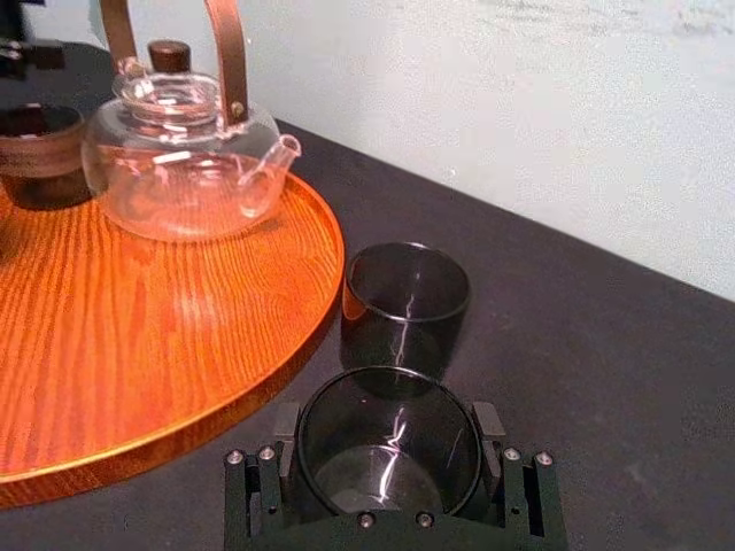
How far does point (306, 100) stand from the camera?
20.40 inches

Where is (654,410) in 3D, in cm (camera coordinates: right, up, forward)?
(16.2, -7.3, 25.6)

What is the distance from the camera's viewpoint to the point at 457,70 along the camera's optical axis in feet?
1.305

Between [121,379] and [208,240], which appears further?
[208,240]

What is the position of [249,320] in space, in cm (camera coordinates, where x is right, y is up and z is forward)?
(-7.4, -2.4, 27.7)

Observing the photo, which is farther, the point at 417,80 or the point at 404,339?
the point at 417,80

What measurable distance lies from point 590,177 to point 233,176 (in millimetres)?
284

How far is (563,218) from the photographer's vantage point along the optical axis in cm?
40.4

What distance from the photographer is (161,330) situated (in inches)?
10.43

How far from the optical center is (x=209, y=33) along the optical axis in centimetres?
56.4

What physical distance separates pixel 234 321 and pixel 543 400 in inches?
7.34

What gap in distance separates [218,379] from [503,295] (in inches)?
7.88

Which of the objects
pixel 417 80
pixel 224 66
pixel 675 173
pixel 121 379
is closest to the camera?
pixel 121 379

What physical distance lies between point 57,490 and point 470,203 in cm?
36.6

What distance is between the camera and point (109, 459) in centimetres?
18.9

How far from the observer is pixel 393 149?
47.7 cm

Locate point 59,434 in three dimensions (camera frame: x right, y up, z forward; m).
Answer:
(-0.144, -0.071, 0.208)

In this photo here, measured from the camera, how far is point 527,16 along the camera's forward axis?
34.6 centimetres

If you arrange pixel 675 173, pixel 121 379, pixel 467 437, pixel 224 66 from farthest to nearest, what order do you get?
pixel 675 173
pixel 224 66
pixel 121 379
pixel 467 437

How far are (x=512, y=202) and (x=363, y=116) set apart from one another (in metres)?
0.182

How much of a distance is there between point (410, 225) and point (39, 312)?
0.269 meters

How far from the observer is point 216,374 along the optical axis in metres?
0.243

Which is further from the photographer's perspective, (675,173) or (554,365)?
(675,173)
